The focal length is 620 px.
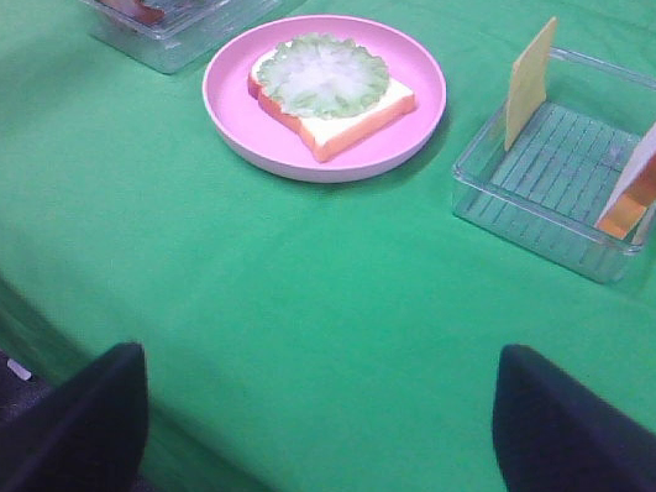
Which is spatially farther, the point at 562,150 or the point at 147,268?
the point at 562,150

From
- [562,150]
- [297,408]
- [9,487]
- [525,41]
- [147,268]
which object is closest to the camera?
[9,487]

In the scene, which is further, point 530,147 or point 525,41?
point 525,41

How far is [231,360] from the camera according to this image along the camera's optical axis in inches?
15.06

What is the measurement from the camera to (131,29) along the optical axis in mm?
575

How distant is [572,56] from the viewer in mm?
534

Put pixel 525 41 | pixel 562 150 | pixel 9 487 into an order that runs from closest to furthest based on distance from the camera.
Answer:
1. pixel 9 487
2. pixel 562 150
3. pixel 525 41

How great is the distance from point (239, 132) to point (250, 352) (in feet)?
0.66

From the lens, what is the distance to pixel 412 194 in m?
0.47

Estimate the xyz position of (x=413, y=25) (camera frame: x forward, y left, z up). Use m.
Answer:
(0.626, -0.087, 0.225)

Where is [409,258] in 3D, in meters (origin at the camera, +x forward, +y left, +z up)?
(0.436, -0.057, -0.009)

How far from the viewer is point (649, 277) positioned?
1.417 ft

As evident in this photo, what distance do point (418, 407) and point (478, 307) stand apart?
0.09m

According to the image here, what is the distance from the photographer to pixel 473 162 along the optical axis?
466 millimetres

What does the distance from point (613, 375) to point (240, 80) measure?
0.37m

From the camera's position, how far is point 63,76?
55.6 cm

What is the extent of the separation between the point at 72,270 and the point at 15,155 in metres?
0.13

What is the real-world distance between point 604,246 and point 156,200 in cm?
31.7

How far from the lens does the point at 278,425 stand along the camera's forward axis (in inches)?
14.09

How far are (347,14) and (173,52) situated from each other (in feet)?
0.61

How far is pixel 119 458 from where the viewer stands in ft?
0.34

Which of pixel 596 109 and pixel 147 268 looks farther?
pixel 596 109

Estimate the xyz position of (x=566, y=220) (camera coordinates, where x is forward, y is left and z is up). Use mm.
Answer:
(409, -157, 17)
